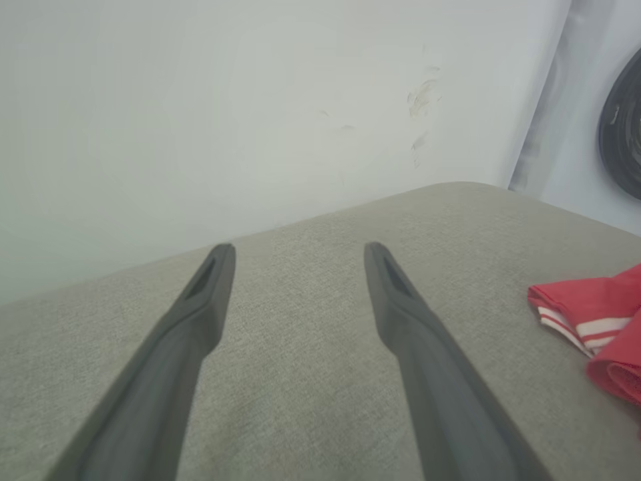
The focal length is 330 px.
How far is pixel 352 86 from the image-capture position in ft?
1.769

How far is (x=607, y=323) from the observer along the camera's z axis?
224mm

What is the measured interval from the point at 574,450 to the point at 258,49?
19.63 inches

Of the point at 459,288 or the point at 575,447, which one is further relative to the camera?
the point at 459,288

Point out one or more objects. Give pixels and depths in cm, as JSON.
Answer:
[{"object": "pale wall", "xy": [153, 133], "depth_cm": 39.9}]

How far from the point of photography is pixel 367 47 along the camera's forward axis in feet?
1.720

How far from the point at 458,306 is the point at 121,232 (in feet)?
1.346

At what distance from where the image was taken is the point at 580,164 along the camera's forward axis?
0.805 m

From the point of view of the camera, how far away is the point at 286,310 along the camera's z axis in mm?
247

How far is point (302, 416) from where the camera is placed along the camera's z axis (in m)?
0.176

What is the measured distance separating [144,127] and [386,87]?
0.409 meters

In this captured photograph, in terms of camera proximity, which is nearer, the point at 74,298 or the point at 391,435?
the point at 391,435

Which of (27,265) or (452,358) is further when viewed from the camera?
(27,265)

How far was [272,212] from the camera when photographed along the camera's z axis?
1.814 ft

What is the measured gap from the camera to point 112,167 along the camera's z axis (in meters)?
0.387

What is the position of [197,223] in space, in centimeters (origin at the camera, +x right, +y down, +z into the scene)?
(-18.4, -2.6, 48.2)

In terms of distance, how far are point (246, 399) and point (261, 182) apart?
1.258 ft

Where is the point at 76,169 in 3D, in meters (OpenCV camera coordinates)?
(-0.284, -0.083, 0.365)
